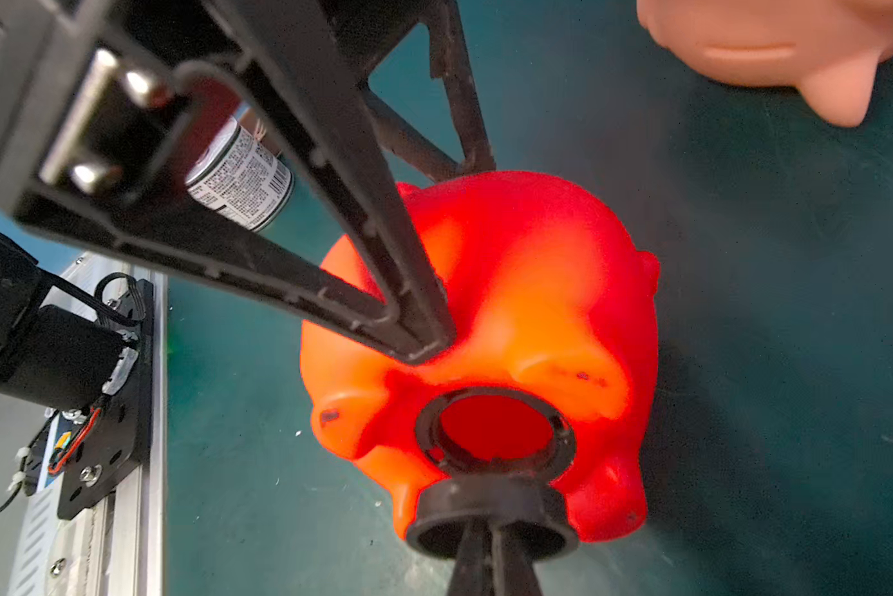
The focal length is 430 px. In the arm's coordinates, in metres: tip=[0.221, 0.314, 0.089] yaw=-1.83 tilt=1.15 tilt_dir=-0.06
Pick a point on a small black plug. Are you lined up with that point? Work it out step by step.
Small black plug: pixel (492, 514)
Where the gripper would land, going straight down: (570, 586)
Gap right in the image ≈ 0.007 m (as if seen from straight overhead; perspective puts the point's pixel left of the landing spot)
Gap up in the image ≈ 0.004 m
Image right, in the arm's axes = (cos(yaw), sin(yaw)) = (cos(-1.83), sin(-1.83)) = (-0.256, -0.967)
Image up, in the arm's axes = (-sin(yaw), cos(yaw)) = (0.967, -0.256)
Move = gap right × image right + gap up × image up = 0.007 × (-0.256, -0.967) + 0.004 × (0.967, -0.256) = (0.002, -0.008) m
New position = tip + move = (0.221, 0.314) + (0.002, -0.008) = (0.223, 0.306) m
Distance to move = √(0.002² + (-0.008)²) = 0.008 m
Lined up (within 0.02 m)? 0.008 < 0.02, so yes
